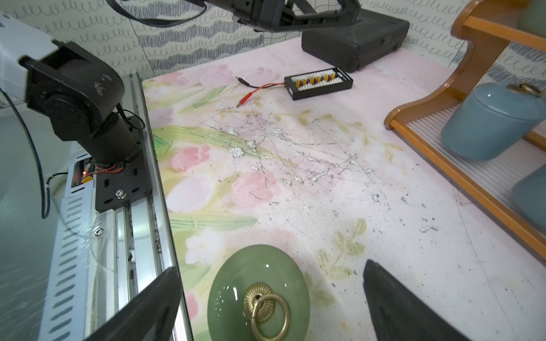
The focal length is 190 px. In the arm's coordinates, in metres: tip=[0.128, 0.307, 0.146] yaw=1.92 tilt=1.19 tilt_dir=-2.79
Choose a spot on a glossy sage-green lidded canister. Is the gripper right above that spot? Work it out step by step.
Glossy sage-green lidded canister: pixel (258, 292)
Spot straight below the gripper: (271, 294)
Gap right in the picture ≈ -0.009 m
Gap up in the picture ≈ 0.002 m
Picture right, in the arm's axes = (cos(yaw), sin(yaw)) = (cos(1.92), sin(1.92)) = (-0.342, 0.940)
Picture up, in the arm's axes = (-sin(yaw), cos(yaw)) = (-0.940, -0.342)
Move = gap right * picture right + gap up * picture up = -0.009 * (-0.342, 0.940) + 0.002 * (-0.940, -0.342) = (0.001, -0.009) m
New position = tip + move = (0.128, 0.307) + (0.001, -0.009) = (0.129, 0.298) m
Distance to move = sqrt(0.001^2 + (-0.009)^2) = 0.009 m
Lined up (within 0.02 m)? 0.009 < 0.02, so yes
